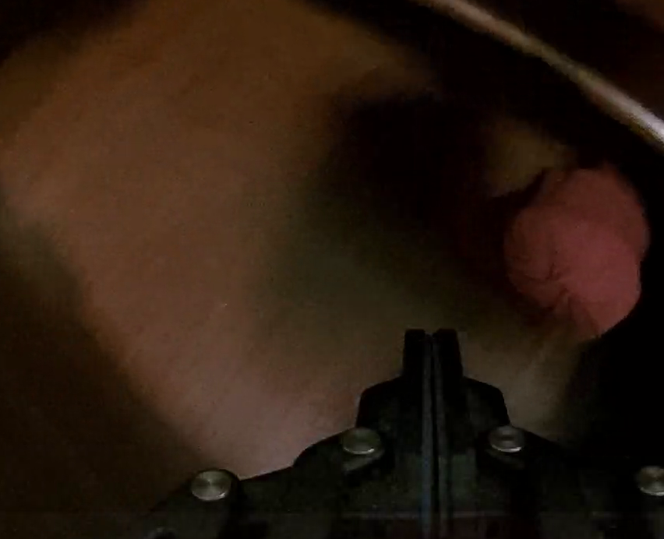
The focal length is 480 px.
Q1. Work out how far pixel (x=663, y=44) is from the camera's viewpoint.
(1) 0.069 m
(2) 0.021 m
(3) 0.038 m
A1. (1)

Q2. distance from pixel (x=272, y=215) to pixel (x=302, y=216)? Give it in m.
A2. 0.012 m

Q3. Find the real distance, not the image one, between pixel (x=469, y=445) and pixel (x=157, y=200).
(1) 0.094 m
(2) 0.282 m
(3) 0.162 m
A3. (3)

